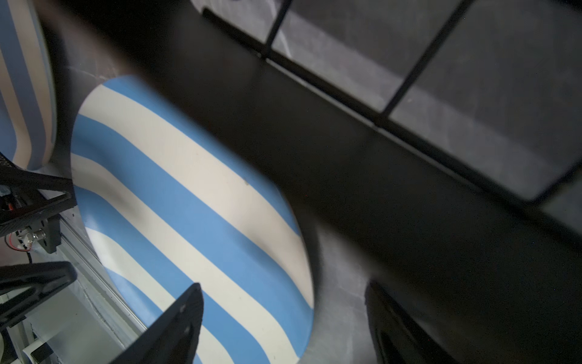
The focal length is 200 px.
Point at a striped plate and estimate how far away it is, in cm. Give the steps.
Location: (186, 219)
Edges: (71, 146), (310, 332)
Span in the image = sqrt((310 - 71)^2 + (332 - 146)^2) = 303 px
Physical span: about 20.4 cm
Distance from the camera = focal length * physical span / span in the image = 200 * 20.4 / 303 = 13.5 cm
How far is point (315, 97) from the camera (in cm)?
8.1
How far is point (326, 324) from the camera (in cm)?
11.4
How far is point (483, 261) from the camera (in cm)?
7.4
